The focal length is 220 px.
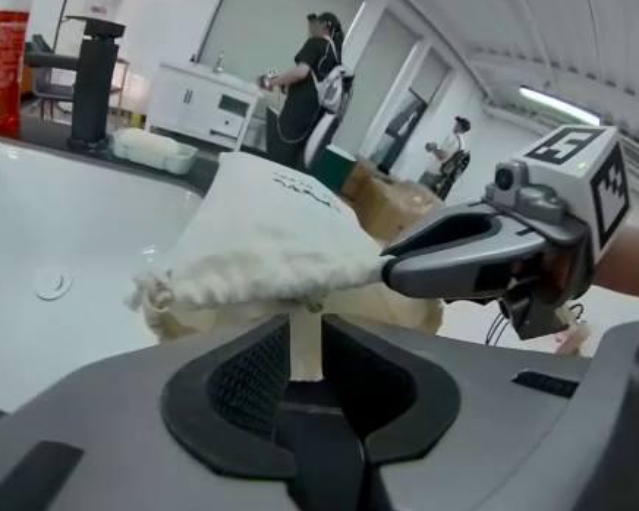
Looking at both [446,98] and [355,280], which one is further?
[446,98]

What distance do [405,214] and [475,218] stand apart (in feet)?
7.60

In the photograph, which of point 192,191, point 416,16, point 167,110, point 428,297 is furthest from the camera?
point 416,16

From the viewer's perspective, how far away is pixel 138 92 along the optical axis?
1.57 m

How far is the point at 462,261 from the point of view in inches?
4.83

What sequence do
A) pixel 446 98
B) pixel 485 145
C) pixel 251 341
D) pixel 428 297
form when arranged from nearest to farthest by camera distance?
pixel 251 341 < pixel 428 297 < pixel 446 98 < pixel 485 145

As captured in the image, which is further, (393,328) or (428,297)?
(428,297)

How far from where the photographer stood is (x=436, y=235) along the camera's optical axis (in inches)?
6.68

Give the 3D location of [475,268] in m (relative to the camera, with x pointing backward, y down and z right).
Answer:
(-0.121, 0.011, 0.092)

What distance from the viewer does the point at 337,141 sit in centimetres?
307.6

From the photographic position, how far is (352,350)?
3.52 inches

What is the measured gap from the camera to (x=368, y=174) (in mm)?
2698

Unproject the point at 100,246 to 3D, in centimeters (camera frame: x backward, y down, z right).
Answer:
(-15.8, 0.3, -20.7)

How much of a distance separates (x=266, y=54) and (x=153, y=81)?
137.4cm

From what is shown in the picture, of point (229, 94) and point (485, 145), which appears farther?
point (485, 145)

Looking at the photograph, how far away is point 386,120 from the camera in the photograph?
117.47 inches

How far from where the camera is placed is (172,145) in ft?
0.87

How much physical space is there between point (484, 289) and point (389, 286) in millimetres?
61

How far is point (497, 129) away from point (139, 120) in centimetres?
592.5

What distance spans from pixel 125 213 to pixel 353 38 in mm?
3336

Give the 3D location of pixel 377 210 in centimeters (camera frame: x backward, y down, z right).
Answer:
(-233.3, -47.6, 62.9)

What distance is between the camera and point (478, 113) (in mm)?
3391

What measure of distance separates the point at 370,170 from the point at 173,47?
2786 millimetres
